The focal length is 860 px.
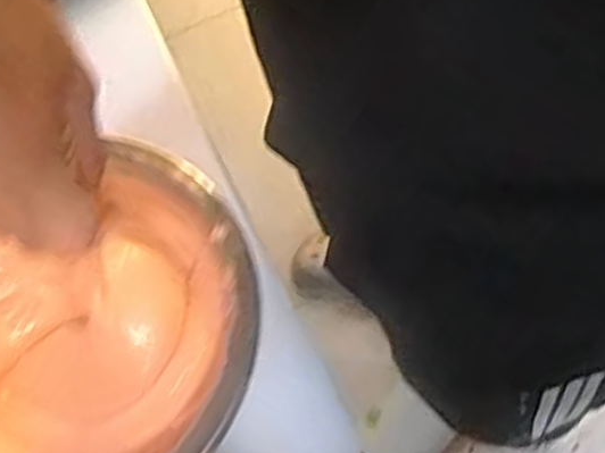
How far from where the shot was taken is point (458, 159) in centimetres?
42.9

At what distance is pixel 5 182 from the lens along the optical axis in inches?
13.71

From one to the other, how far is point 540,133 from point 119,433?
0.898 feet

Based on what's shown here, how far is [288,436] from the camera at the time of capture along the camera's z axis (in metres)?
0.534

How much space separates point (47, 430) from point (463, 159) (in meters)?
0.277

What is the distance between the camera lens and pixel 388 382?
1564 mm

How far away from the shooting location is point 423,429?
1.524 m

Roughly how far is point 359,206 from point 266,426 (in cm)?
14.6

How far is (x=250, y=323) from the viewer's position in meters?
0.443

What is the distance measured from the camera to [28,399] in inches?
20.27

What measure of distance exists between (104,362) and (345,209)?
0.547 feet

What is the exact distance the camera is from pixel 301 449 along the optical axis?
532 millimetres

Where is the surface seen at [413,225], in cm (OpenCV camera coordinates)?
(6.4, -0.1, 49.3)

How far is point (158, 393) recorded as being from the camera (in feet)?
1.581

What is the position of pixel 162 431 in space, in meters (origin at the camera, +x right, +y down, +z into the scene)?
(-0.074, 0.109, 0.474)

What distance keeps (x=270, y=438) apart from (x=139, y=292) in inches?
4.70

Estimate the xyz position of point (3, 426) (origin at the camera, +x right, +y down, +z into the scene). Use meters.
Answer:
(-0.170, 0.113, 0.510)

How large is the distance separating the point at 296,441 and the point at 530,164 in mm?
230
